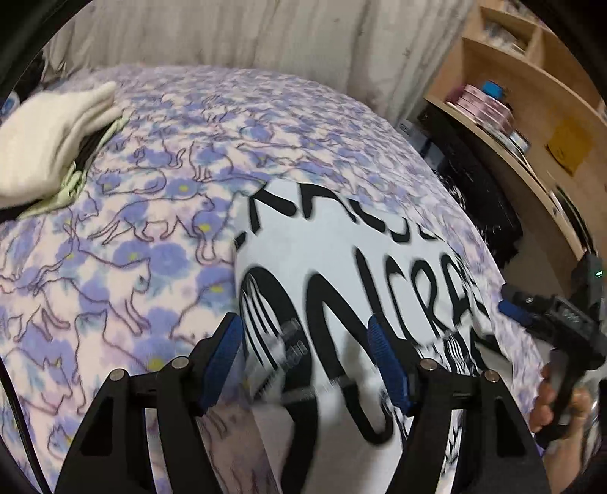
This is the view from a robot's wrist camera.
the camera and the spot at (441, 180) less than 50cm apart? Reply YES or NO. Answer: NO
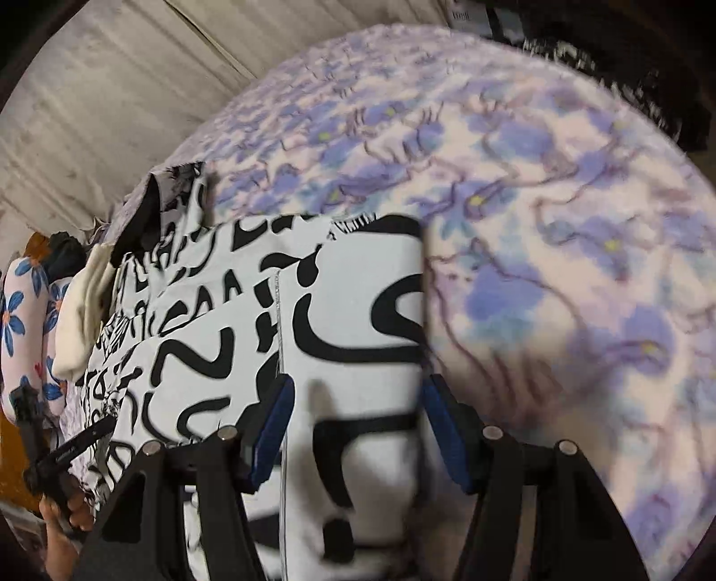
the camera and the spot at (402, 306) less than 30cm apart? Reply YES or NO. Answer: YES
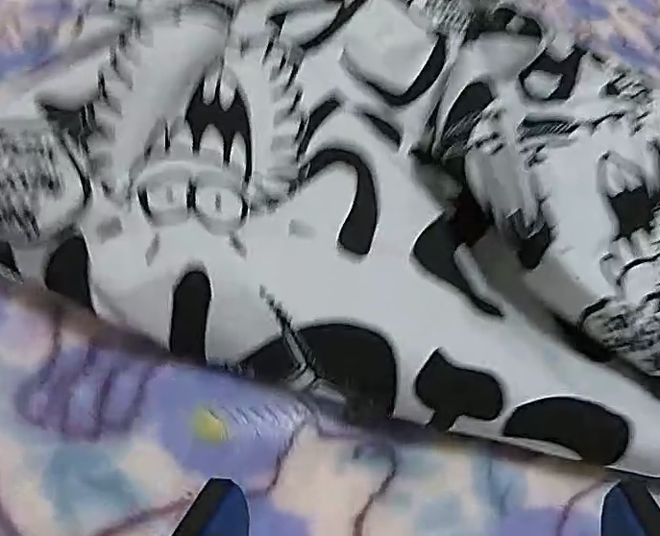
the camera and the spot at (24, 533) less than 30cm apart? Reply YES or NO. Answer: YES
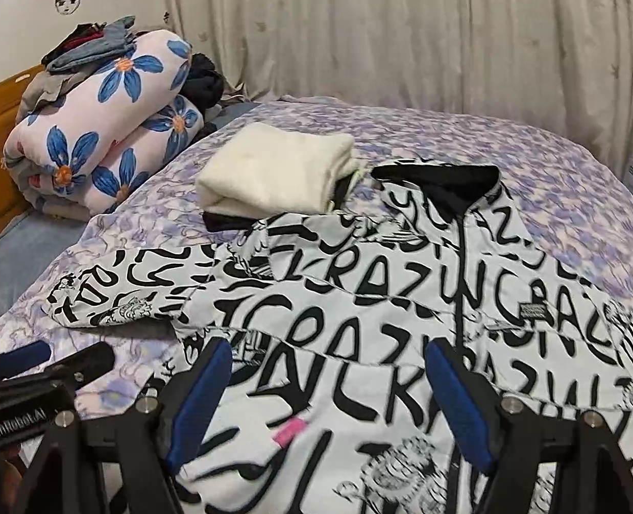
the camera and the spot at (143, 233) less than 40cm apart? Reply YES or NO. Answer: NO
